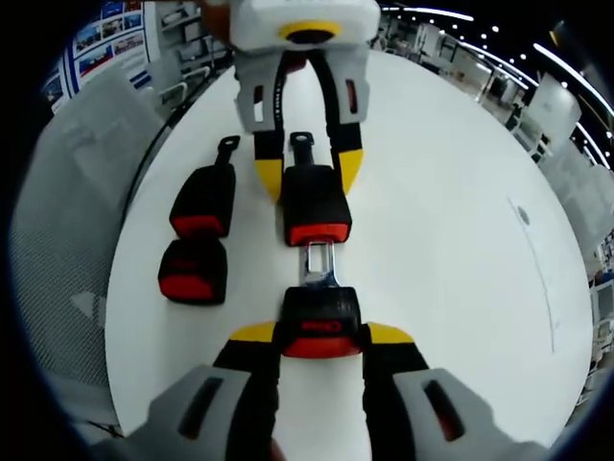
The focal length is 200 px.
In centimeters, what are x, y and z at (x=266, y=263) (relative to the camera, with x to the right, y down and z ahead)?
(-3.6, 2.2, 15.4)

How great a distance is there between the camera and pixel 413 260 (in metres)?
0.162

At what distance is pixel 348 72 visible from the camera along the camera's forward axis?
0.355 ft

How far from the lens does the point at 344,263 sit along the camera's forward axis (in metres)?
0.157

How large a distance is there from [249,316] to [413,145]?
0.298 m

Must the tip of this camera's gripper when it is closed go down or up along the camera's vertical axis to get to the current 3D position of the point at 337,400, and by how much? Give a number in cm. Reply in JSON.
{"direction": "down", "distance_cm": 5.2}

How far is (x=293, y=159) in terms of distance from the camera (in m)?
0.213

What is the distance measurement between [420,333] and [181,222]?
20.6 cm

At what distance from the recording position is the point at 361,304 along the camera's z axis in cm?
14.2

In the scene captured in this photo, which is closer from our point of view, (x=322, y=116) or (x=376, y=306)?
(x=376, y=306)

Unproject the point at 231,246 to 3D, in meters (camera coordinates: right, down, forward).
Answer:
(-0.067, 0.009, 0.159)

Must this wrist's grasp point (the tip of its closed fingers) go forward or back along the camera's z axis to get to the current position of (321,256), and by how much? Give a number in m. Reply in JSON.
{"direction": "forward", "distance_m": 0.032}

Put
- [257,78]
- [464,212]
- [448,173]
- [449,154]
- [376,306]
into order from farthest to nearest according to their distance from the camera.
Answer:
[449,154] → [448,173] → [464,212] → [376,306] → [257,78]

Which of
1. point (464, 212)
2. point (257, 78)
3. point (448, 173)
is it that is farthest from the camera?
point (448, 173)

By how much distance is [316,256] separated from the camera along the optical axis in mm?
157

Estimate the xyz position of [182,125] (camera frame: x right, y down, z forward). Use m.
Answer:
(-0.228, -0.193, 0.263)

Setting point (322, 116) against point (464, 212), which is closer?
point (464, 212)

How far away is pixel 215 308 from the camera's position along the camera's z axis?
5.21 inches

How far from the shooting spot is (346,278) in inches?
5.97

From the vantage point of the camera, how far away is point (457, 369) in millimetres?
112

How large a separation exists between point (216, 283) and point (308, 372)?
86 mm

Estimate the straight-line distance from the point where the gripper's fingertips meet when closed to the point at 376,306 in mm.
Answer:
47

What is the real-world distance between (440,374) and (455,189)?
245mm

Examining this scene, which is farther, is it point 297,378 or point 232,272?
point 232,272

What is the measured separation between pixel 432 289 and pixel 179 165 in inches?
12.20

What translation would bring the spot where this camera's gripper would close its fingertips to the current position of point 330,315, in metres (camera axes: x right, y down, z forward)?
(0.006, -0.015, -0.014)

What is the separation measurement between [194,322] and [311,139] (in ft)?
0.731
